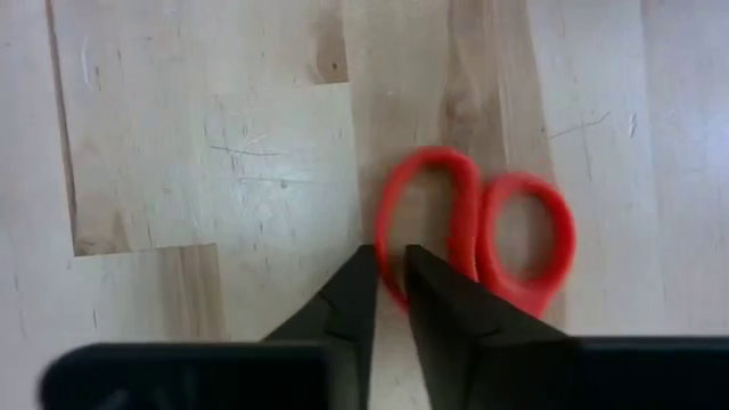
Operator: i need the depth for the spot at pixel (476, 34)
In millimetres, please. Leave out the unit.
Robot: 109
Operator: Give the 3D distance separating the spot at pixel (242, 243) and the spot at pixel (681, 202). In millimetres, please. Leave out the unit.
Robot: 132
Operator: Work out how far the spot at pixel (242, 243) is from the camera's viewpoint. In millimetres, please. Leave out the unit.
Robot: 111
Operator: Distance of the spot at pixel (87, 276) from the lens? In millimetres, please. Leave out the unit.
Robot: 111
Operator: Find the distance between the spot at pixel (302, 219) and the spot at pixel (79, 107). In millimetres, please. Leave out the unit.
Robot: 74
Operator: Estimate the true distance between the spot at pixel (87, 276) and the spot at pixel (476, 34). In millimetres, please. Leave out the unit.
Robot: 137
